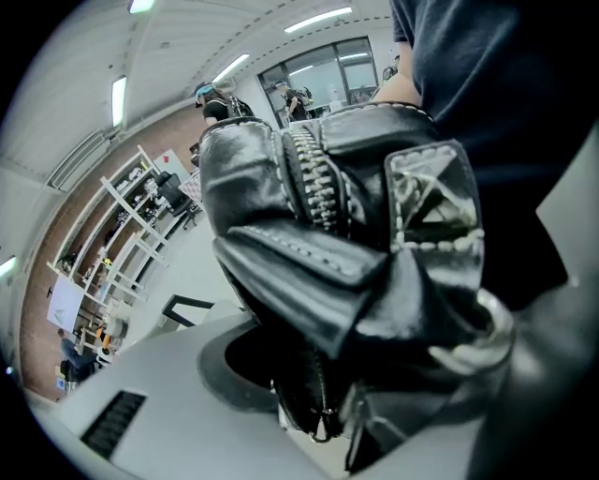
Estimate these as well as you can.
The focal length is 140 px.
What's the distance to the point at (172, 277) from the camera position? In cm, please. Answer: Maybe 159.8 centimetres.
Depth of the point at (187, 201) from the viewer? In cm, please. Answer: 221.2 centimetres, roughly.
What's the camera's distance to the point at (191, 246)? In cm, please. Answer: I'd estimate 193.0 centimetres.
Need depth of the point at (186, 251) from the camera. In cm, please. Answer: 187.9 centimetres.
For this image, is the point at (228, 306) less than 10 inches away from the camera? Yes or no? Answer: No
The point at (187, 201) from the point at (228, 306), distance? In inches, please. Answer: I'd say 105.6 inches.
